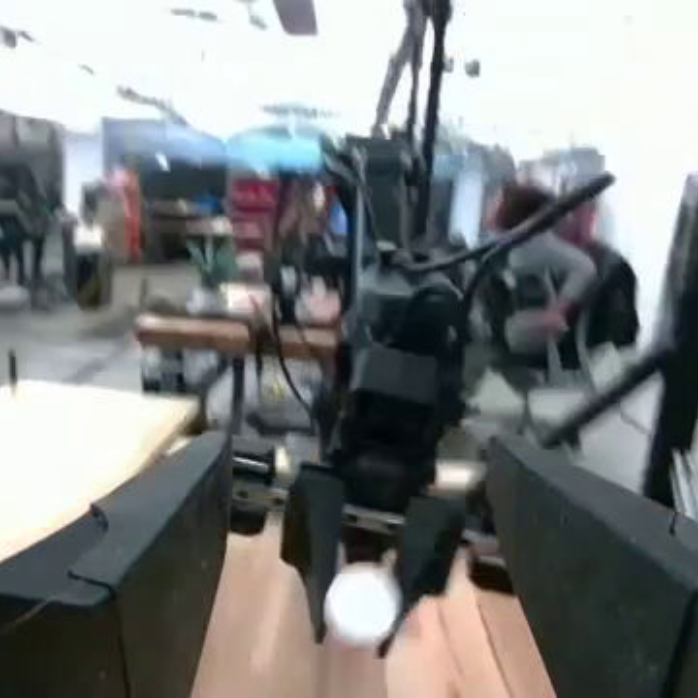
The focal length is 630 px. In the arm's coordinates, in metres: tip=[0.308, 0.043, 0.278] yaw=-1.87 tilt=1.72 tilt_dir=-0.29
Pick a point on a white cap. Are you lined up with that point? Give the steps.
White cap: pixel (363, 592)
Going straight down, the gripper lands: below the image
Error right in the image ≈ 0.015 m
Error up in the image ≈ 0.112 m
Image right, in the arm's axes = (cos(yaw), sin(yaw)) = (cos(-1.87), sin(-1.87)) = (-0.295, -0.956)
Image up, in the arm's axes = (-sin(yaw), cos(yaw)) = (0.956, -0.295)
Move = error right × image right + error up × image up = 0.015 × (-0.295, -0.956) + 0.112 × (0.956, -0.295) = (0.103, -0.047) m
New position = tip + move = (0.308, 0.043) + (0.103, -0.047) = (0.411, -0.004) m
Distance to move = √(0.103² + (-0.047)²) = 0.113 m
Lined up (within 0.02 m)? 0.113 ≥ 0.02, so no
